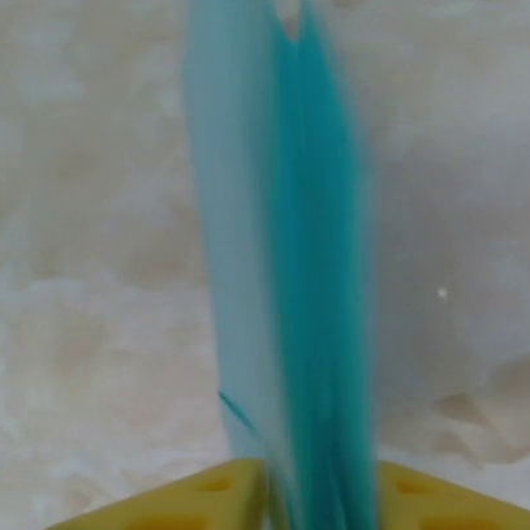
Prompt: how far in front of the tool tip is the light-blue paper at (x=293, y=242), along the approach
Measure in inches.
Response: approx. 2.7 inches

Prompt: what correction lines the end effector up with the light-blue paper at (x=293, y=242)? horizontal and vertical
Measure in inches.
Response: left by 0.2 inches; up by 0.9 inches

